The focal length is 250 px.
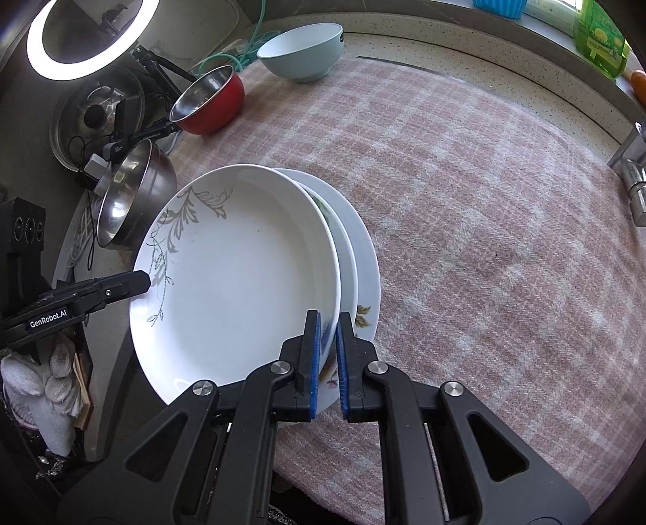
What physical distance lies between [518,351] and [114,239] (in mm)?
378

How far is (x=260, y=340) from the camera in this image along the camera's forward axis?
0.499ft

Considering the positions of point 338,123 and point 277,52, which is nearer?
point 338,123

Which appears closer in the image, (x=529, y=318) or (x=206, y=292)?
(x=529, y=318)

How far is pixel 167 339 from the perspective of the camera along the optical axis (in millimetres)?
161

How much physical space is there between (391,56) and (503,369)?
0.42 m

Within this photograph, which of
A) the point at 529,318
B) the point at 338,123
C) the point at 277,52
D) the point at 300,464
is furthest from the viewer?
the point at 277,52

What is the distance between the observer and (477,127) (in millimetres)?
177

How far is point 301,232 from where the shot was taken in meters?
0.16

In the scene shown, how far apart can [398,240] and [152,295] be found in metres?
0.20

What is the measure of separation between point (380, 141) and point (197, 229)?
174 millimetres

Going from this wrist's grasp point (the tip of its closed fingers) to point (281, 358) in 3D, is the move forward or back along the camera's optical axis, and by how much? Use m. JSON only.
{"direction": "back", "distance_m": 0.044}

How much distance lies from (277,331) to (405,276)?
9.3 cm

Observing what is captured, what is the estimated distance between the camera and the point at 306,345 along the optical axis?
9.3cm

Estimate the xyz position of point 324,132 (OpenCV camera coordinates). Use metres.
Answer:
(0.000, -0.120, 0.224)

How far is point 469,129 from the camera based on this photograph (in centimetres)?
17.9

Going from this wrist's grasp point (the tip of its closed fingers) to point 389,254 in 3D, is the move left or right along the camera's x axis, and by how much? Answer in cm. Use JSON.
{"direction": "right", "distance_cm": 4.6}

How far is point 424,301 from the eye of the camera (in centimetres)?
15.6

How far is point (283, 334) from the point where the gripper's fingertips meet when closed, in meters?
0.04

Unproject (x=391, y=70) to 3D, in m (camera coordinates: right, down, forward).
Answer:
(0.082, -0.222, 0.232)

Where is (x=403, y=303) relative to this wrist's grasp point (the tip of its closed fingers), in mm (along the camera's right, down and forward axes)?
(53, -4, 32)

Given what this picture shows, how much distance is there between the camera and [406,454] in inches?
1.66

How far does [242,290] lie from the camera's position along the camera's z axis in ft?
0.55

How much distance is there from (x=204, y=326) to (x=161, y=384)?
5.9 cm

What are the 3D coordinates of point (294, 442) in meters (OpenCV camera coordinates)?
(-0.024, 0.148, 0.155)

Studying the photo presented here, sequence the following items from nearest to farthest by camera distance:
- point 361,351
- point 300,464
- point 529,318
1. point 361,351
2. point 529,318
3. point 300,464

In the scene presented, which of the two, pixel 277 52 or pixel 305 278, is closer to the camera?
pixel 305 278
